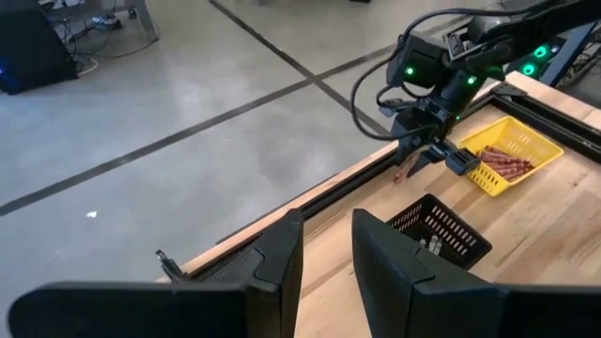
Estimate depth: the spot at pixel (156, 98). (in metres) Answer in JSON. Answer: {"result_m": 2.12}
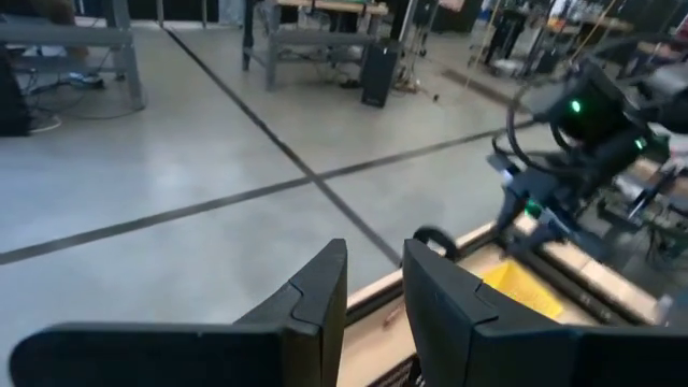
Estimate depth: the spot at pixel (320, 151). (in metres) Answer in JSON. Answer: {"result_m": 2.67}
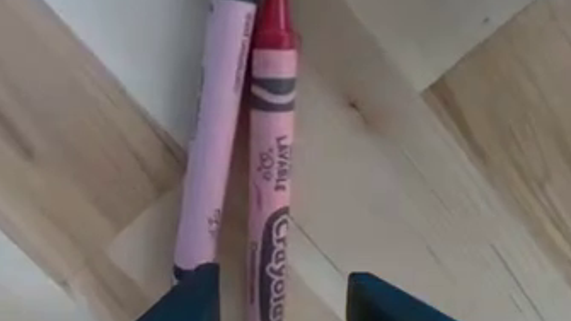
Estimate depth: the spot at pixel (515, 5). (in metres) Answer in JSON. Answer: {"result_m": 0.11}
